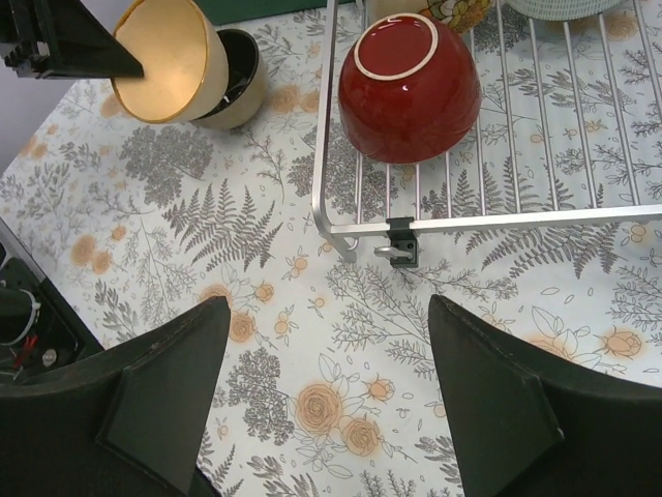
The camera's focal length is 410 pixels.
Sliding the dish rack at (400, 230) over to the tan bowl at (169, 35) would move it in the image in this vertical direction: up.
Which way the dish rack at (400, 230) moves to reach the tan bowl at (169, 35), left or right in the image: left.
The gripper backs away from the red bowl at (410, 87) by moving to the left.
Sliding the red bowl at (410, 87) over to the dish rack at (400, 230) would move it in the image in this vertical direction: down.
